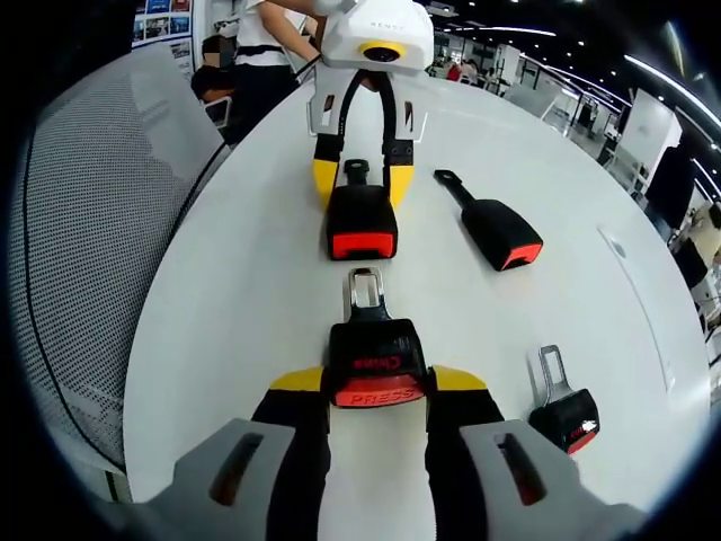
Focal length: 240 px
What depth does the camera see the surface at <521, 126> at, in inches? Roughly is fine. 22 in or so.
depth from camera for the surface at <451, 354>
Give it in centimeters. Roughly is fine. Its depth is about 14 cm.
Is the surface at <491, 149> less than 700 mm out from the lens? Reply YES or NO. YES
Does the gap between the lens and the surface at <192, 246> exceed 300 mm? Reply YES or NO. NO
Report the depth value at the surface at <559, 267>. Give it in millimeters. Its depth is about 186 mm.
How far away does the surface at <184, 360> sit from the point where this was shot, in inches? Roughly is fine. Approximately 5 in.
